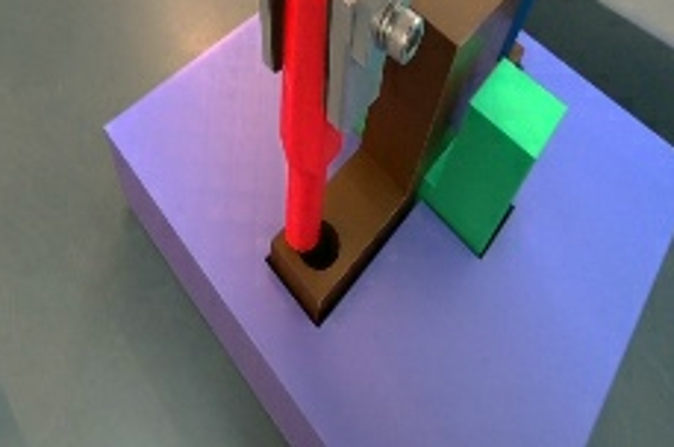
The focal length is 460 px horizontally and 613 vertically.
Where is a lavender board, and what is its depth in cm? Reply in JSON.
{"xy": [451, 395], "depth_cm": 18.5}
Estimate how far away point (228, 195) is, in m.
0.221
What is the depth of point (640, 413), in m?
0.242
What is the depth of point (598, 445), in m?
0.233
